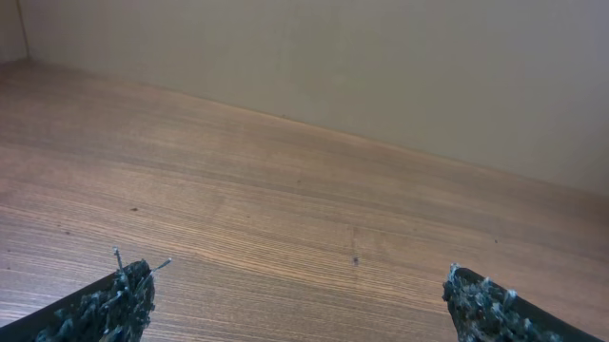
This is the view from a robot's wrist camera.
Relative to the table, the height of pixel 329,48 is 14.8cm.
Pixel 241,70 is 7.1cm above the table.
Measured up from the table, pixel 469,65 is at 18.2cm.
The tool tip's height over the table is 17.0cm.
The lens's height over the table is 24.8cm.
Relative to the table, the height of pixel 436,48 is 19.3cm.
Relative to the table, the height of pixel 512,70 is 19.3cm.
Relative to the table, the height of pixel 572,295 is 0.0cm.
